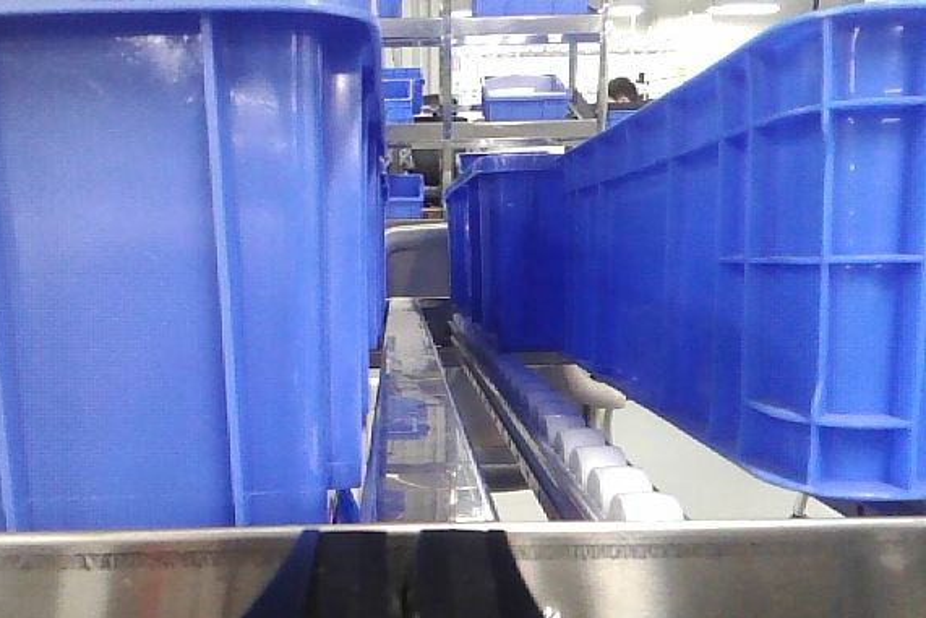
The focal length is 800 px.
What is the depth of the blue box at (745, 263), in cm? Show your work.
Actual size ≈ 15.4 cm
Edge pixels: (745, 47), (745, 466)
Size in pixels = 466 - 47 = 419 px
Distance from the camera = focal length * actual size / size in pixels = 800 * 15.4 / 419 = 29.4 cm
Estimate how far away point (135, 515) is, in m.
0.25
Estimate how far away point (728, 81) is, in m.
0.30
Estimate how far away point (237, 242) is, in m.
0.22
